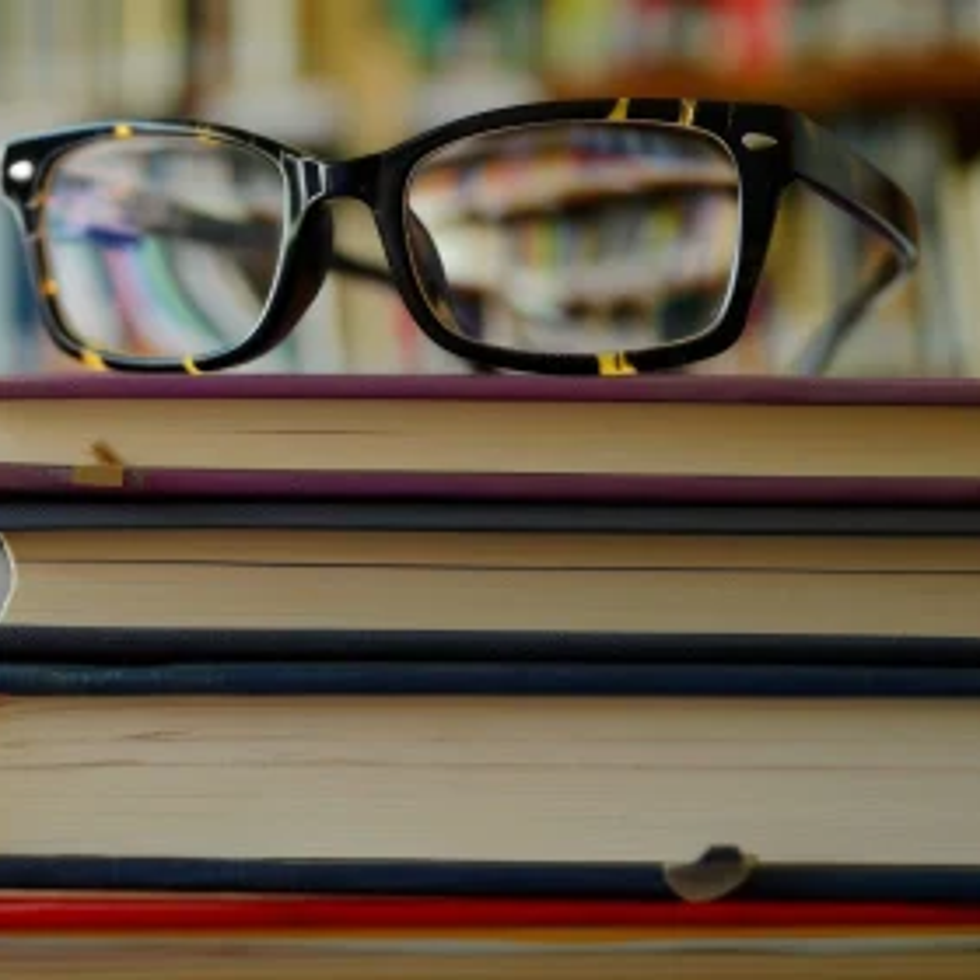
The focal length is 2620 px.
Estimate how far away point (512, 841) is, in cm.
34.8
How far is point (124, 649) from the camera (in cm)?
34.4
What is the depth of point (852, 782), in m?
0.35
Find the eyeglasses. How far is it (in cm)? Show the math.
Location: (449, 232)
Edge pixels: (29, 246), (911, 218)
Span in pixels = √((911 - 29)² + (246 - 218)²) = 882 px
Physical span ≈ 16.8 cm
Depth = focal length × physical span / span in pixels = 2620 × 16.8 / 882 = 49.9 cm
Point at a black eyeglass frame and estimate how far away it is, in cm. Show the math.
Location: (386, 176)
Edge pixels: (22, 232), (911, 211)
Span in pixels = √((911 - 22)² + (232 - 211)²) = 889 px
Physical span ≈ 13.4 cm
Depth = focal length × physical span / span in pixels = 2620 × 13.4 / 889 = 39.5 cm
